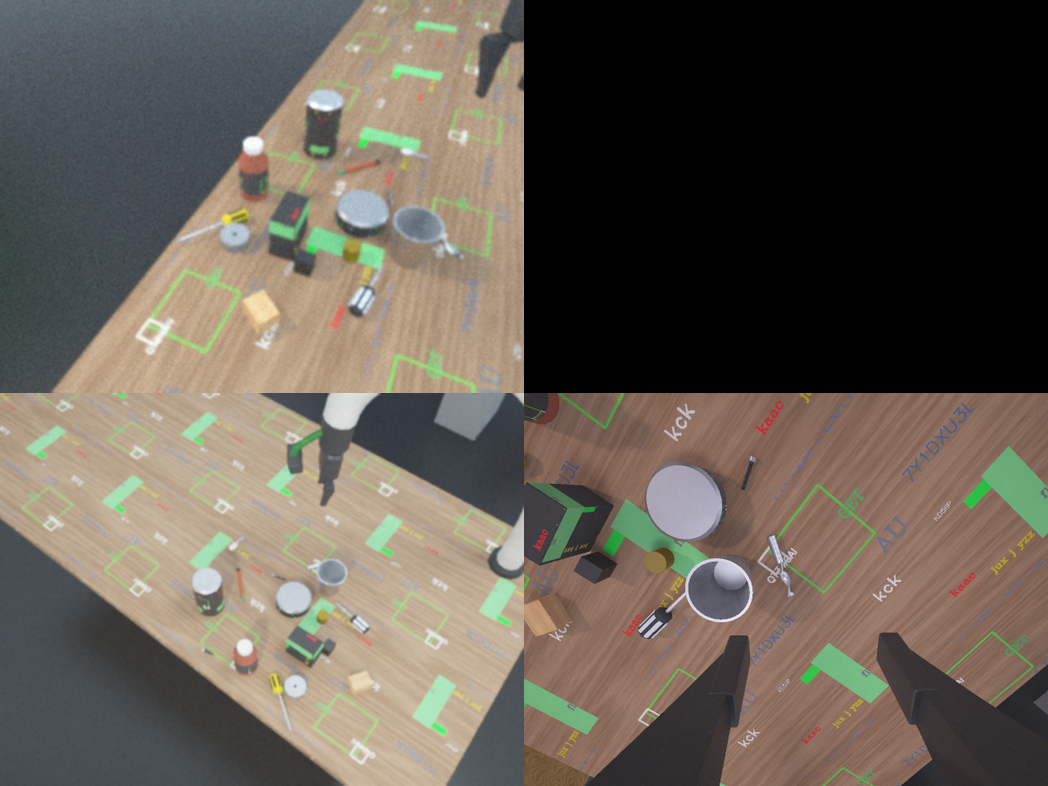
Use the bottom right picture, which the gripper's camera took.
Q: How far back from the lens is pixel 953,612?
A: Pixel 953,612 sits about 38.8 cm away.
Q: How far does pixel 1026,716 lie from the point of view of this shot?
A: It's 156.4 cm away.
Q: Which of these is closer to the viewer: the screwdriver at pixel 658,619 or the can at pixel 684,501?
A: The can is the nearer one.
Q: In this picture, how far from the camera is the cup at pixel 719,588?
A: Depth: 36.5 cm.
Q: What's the z-distance of the bolt at pixel 748,472 from the camera?
A: The bolt at pixel 748,472 sits about 32.5 cm away.
Q: Order the cylinder at pixel 659,560 and the box at pixel 561,521 by distance to the camera: which is closest?
A: The box.
Q: Seen from the camera, which is farther off, pixel 610,598 or pixel 574,511?
A: My answer is pixel 610,598.
Q: How far away from the viewer does the block at pixel 595,566 sit?
A: The camera is 33.3 cm from the block at pixel 595,566.
